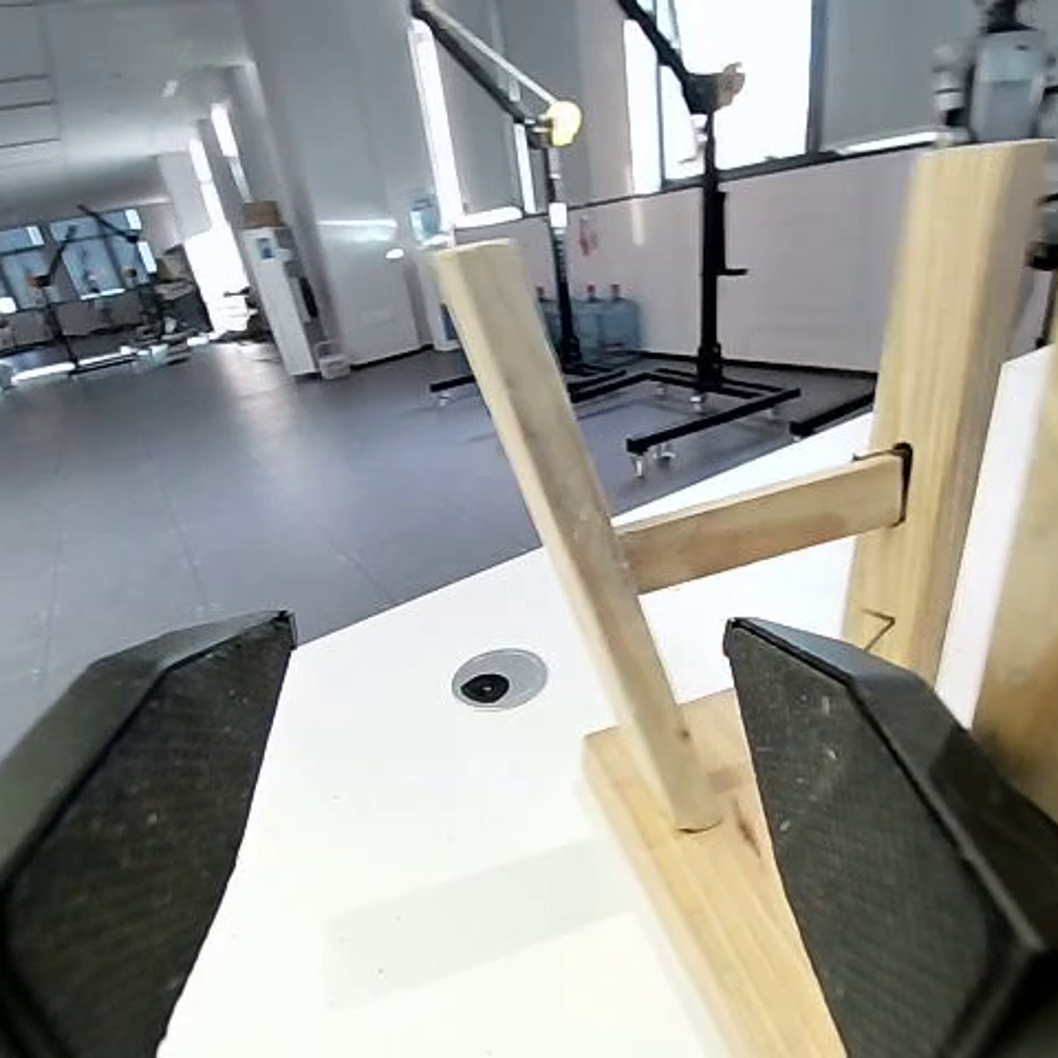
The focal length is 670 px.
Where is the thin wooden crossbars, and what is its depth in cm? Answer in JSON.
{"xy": [759, 519], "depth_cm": 20.1}
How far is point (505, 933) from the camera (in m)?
0.249
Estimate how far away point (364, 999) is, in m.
0.237
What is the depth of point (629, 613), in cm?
19.4
